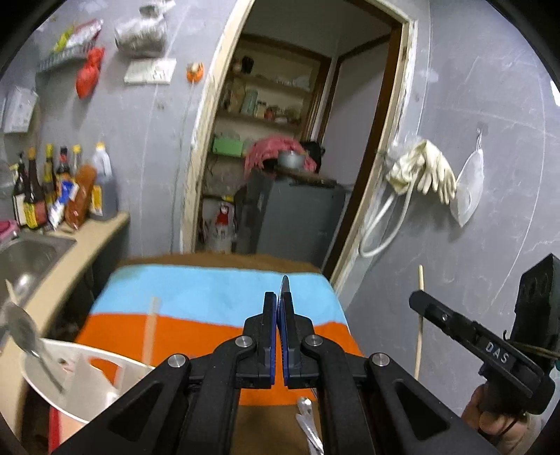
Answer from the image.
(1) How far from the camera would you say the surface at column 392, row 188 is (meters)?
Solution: 0.772
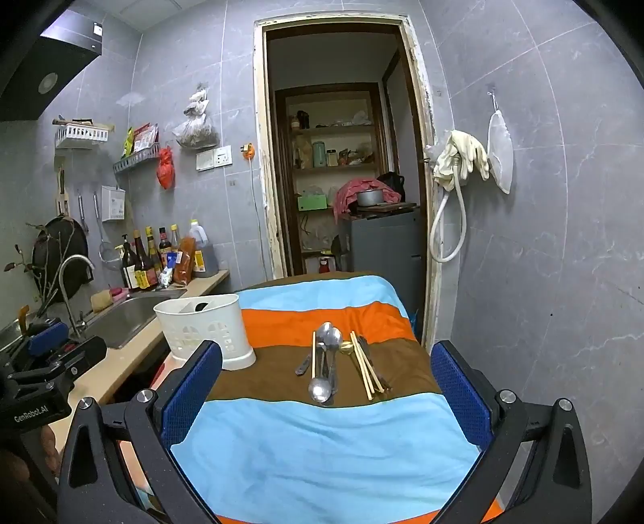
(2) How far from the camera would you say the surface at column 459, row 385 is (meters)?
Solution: 0.076
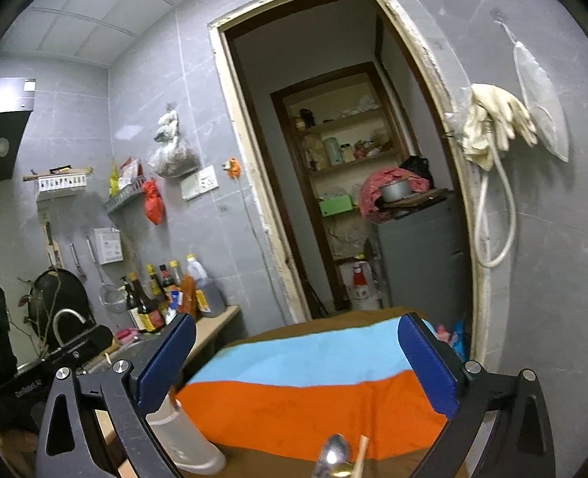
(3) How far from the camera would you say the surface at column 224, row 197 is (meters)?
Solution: 0.853
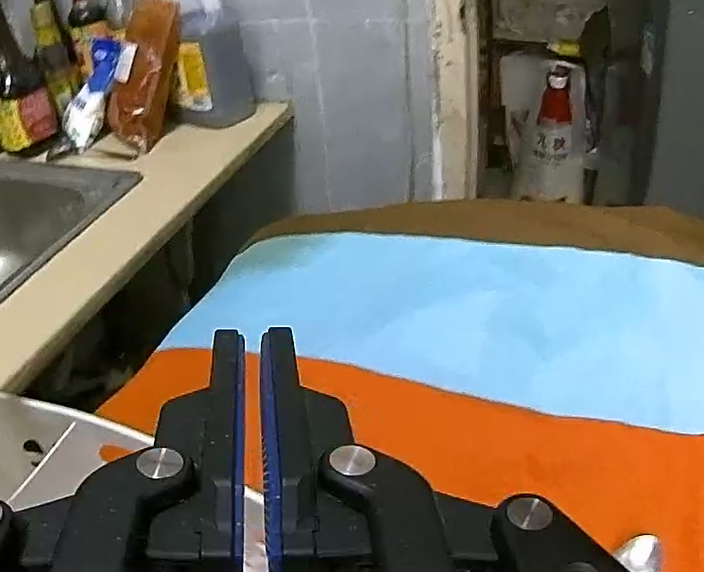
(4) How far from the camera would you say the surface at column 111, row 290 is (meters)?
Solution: 0.501
